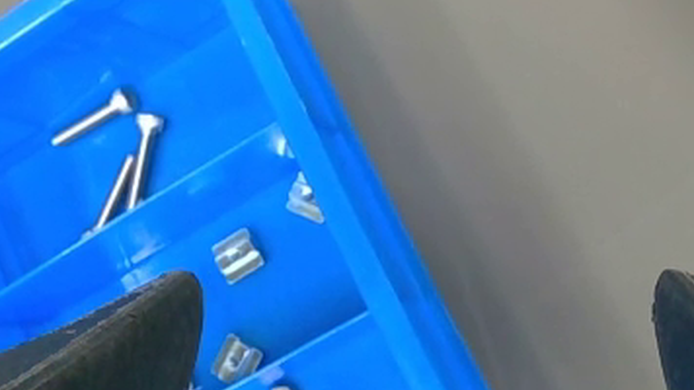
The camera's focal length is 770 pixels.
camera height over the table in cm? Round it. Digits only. 33
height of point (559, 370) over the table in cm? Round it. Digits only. 0
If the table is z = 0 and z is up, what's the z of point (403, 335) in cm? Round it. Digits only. 8
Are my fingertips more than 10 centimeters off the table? yes
